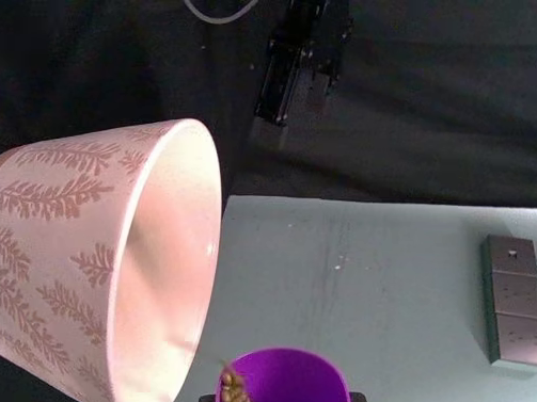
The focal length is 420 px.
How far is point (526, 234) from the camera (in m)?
0.875
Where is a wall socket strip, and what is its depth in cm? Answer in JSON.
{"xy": [515, 314], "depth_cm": 76.3}
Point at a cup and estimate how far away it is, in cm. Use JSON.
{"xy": [85, 235], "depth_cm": 13.1}
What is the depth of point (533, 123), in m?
0.769
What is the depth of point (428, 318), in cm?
80.3
